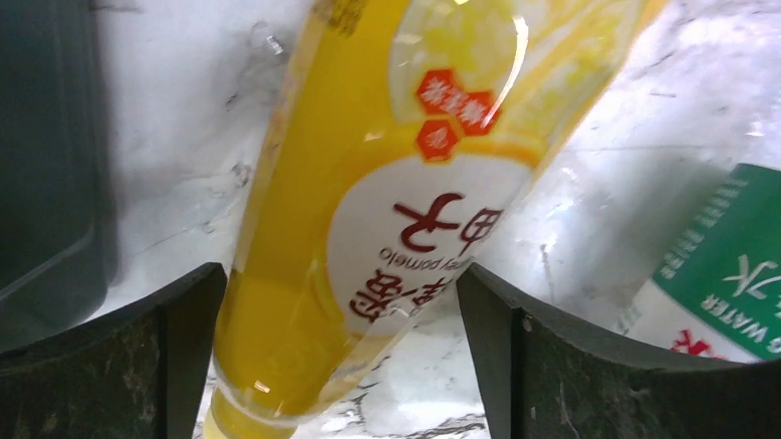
Operator: If the yellow bottle near (371,205) were spun around to face directly toward the green-labelled bottle near (723,275), which side of the picture would it be facing, left or right?
Robot: right
Operator: If y coordinates were measured upward from the bottom edge of the photo, which of the green-labelled bottle near (723,275) or the yellow bottle near (371,205) would have the smaller y?
Robot: the green-labelled bottle
Operator: Would shoving the green-labelled bottle near (723,275) leftward bring it closer to the middle of the picture?
Robot: yes
